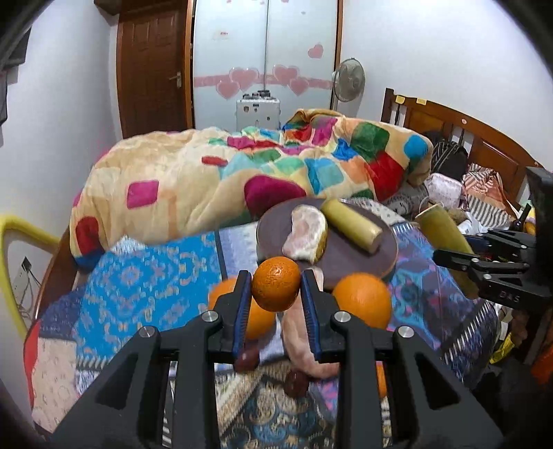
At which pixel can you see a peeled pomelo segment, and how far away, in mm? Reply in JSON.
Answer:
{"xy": [304, 352], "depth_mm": 148}

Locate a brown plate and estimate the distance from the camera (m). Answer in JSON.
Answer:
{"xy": [349, 266], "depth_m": 0.251}

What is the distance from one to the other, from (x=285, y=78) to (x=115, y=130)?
2075 millimetres

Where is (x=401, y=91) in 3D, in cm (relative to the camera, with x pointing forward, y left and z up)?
(121.4, -96.9, 102.7)

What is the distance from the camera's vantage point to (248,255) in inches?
10.78

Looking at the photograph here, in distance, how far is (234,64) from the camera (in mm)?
1526

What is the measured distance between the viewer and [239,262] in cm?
26.4

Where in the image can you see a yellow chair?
[23, 223]

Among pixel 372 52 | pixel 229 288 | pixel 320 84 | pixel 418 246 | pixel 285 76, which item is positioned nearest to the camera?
pixel 229 288

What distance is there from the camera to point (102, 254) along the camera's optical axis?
43.7 centimetres

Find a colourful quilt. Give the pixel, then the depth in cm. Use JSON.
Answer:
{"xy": [242, 173], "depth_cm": 48.1}

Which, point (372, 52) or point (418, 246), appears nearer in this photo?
point (418, 246)

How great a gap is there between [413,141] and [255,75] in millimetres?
1688

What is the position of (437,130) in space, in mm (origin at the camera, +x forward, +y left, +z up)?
(1005, -1049, 608)

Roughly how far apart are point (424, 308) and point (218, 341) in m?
0.245

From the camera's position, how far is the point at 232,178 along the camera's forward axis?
475mm

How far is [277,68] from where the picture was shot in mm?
1660

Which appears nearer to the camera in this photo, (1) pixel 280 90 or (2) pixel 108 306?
(2) pixel 108 306

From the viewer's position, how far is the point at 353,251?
27.2 centimetres

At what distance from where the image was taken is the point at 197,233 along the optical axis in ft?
1.459

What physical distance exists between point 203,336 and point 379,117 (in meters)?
1.972
